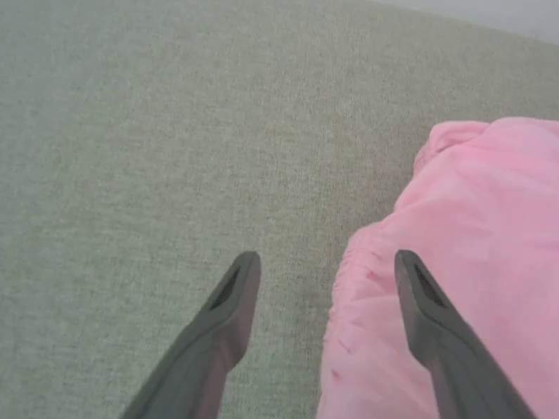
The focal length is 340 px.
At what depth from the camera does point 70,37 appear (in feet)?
0.89

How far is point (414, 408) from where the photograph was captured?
0.12 metres

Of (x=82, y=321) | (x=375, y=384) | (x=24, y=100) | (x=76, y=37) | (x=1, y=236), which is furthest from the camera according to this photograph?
(x=76, y=37)

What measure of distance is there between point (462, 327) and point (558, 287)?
0.11 meters

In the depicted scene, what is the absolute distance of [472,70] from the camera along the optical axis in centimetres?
27.0

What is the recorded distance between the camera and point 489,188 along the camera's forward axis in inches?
6.47

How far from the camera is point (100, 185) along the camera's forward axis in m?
0.20

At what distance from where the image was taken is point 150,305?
171 millimetres

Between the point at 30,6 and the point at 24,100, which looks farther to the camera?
the point at 30,6

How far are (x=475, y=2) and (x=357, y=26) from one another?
265mm

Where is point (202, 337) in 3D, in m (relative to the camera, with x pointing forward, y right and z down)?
(0.077, -0.016, 0.028)

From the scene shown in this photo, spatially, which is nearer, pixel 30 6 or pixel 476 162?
pixel 476 162

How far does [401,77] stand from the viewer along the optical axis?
258 millimetres

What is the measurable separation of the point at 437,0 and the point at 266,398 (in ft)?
1.68

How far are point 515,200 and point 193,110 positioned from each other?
0.642 feet

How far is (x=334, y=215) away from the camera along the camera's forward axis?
0.19 meters

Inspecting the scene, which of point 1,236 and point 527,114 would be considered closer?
point 1,236

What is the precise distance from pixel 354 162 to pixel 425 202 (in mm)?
61

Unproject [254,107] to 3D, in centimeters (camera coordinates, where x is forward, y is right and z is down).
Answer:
(23.5, -1.5, -6.6)

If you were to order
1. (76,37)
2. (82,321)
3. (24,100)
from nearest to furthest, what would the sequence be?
(82,321) < (24,100) < (76,37)

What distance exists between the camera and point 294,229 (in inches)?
7.45

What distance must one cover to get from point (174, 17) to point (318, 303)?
24.4cm

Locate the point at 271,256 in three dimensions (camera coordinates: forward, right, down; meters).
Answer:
(0.182, -0.004, 0.024)
